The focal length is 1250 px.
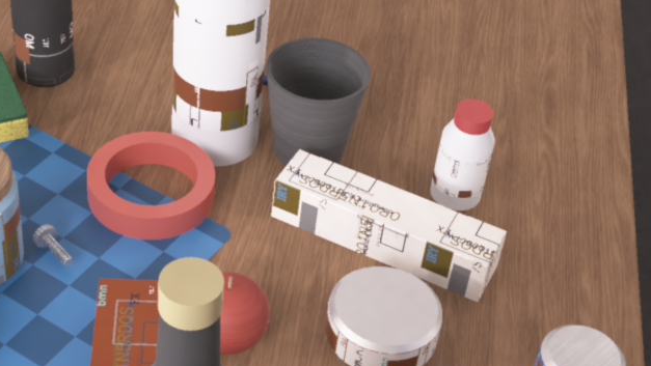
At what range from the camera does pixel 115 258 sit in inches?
38.59

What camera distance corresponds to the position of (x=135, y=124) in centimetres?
110.0

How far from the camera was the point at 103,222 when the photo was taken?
3.295 ft

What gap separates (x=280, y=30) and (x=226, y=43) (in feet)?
0.81

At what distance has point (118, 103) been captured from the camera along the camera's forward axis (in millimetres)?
1119

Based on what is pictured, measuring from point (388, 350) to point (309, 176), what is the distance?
0.583 feet

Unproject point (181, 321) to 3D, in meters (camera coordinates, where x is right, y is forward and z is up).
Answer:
(-0.066, 0.568, -0.063)

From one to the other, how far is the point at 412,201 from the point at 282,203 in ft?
0.35

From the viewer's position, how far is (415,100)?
1.17m

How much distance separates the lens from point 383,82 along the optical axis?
46.42 inches

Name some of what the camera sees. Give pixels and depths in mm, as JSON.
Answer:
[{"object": "box", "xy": [388, 224], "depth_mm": 981}, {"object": "cup", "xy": [320, 81], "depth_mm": 1090}, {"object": "bottle", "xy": [463, 157], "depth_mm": 1021}]

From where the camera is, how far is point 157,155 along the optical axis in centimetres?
105.7

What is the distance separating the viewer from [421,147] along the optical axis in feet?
3.66

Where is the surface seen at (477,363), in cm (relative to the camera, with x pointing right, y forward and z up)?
(11.4, 94.2, -13.5)
